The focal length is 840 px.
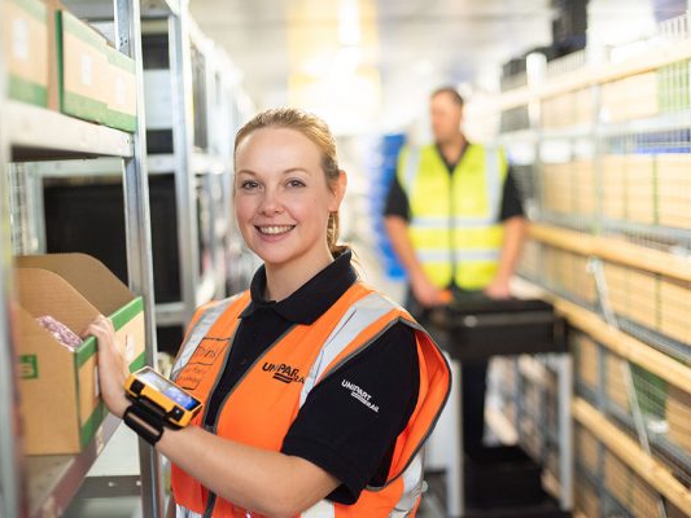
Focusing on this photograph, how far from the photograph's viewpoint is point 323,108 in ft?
39.3

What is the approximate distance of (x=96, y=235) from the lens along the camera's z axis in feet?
10.3

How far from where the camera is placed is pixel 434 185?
491cm

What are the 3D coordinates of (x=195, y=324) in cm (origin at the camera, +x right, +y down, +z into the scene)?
(-39, 17, 216)

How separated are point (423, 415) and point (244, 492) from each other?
1.46 feet

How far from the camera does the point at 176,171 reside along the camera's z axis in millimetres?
2905

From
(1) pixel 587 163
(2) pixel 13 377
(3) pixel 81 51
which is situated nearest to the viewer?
(2) pixel 13 377

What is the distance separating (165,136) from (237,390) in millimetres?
1495

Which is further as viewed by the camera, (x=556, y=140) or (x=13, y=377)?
(x=556, y=140)

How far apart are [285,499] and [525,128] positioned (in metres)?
4.26

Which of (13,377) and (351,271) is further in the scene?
(351,271)

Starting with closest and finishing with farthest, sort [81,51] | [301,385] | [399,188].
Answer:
[81,51] → [301,385] → [399,188]

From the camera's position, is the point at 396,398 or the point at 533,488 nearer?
the point at 396,398

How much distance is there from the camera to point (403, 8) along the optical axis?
7.47 meters

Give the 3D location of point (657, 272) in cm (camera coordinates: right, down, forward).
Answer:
(119, 5, 324)

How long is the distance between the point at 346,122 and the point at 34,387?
11.5 metres

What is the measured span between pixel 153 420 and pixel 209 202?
2561 millimetres

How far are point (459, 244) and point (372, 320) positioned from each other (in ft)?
10.4

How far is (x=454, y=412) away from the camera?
4173 millimetres

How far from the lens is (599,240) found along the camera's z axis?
12.9 ft

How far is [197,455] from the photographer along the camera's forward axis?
1.54 m

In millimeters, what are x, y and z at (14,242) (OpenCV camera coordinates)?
(-1157, -57, 2939)

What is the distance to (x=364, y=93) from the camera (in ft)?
39.2
